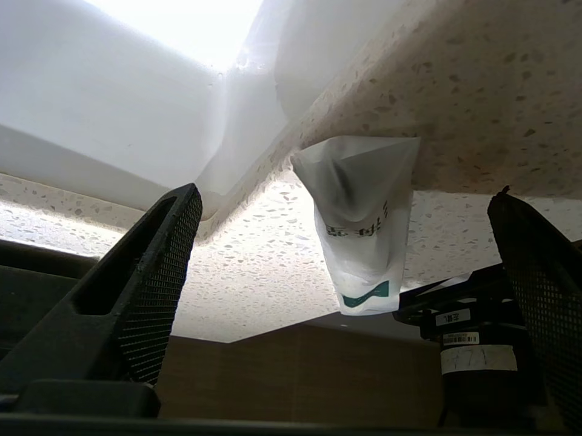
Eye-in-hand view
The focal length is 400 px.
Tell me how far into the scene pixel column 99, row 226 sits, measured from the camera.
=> 194 millimeters.
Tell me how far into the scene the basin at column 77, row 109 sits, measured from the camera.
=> 203 millimeters.
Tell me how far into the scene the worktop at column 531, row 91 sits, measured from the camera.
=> 91 millimeters.
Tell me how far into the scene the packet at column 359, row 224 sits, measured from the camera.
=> 115 millimeters.
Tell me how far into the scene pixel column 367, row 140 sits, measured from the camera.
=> 110 millimeters.
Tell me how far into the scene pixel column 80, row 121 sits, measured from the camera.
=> 202 millimeters.
